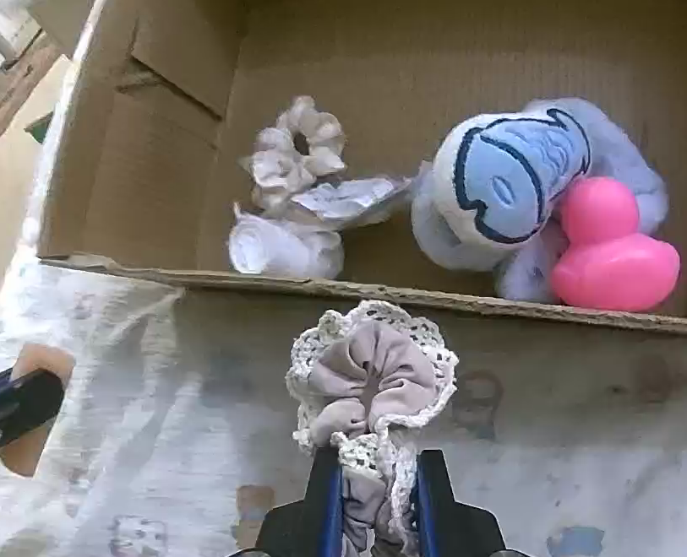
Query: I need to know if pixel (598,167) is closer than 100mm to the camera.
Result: No.
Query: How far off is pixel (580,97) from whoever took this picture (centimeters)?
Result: 21.0cm.
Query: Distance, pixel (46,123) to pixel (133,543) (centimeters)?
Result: 111.9cm.
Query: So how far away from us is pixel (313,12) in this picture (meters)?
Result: 0.271m.
